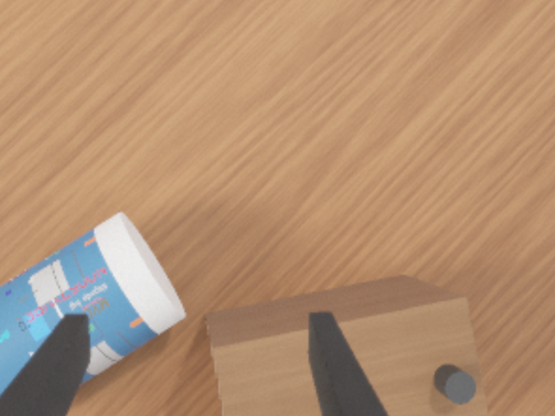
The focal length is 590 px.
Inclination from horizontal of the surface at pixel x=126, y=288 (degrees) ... 2
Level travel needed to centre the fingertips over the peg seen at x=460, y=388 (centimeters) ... 12.6
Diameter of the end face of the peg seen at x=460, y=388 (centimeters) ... 1.4
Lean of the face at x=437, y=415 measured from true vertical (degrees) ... 90
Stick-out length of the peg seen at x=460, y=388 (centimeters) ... 1.2
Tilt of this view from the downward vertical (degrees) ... 10
